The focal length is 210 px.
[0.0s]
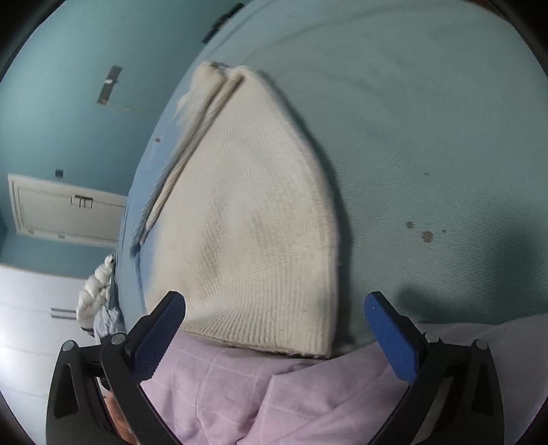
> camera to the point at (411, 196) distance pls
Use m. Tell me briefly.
Around 0.116 metres.
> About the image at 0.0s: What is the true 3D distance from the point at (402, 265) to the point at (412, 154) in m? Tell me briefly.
roughly 0.078 metres
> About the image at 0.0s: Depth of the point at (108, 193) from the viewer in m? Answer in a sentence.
That's 1.441 metres.
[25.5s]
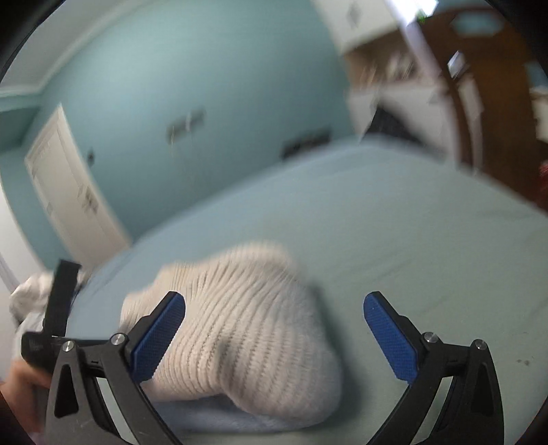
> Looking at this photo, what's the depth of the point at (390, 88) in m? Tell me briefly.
0.961 metres, roughly.
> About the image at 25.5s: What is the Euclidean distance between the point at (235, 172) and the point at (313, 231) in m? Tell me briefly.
Somewhere around 1.475 metres.
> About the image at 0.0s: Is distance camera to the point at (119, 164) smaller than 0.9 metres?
No.
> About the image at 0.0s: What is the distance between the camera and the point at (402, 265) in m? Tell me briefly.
Roughly 0.115 metres.
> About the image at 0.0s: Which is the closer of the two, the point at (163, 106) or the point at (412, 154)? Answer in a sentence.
The closer one is the point at (412, 154).
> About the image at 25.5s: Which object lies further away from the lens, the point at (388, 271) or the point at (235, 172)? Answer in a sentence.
It's the point at (235, 172).
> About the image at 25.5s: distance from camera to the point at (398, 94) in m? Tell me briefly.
Approximately 0.931 metres.
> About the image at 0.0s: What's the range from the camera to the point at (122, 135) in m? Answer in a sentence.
It's 1.138 metres away.
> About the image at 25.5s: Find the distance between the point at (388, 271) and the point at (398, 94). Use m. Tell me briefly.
1.334 metres or so.
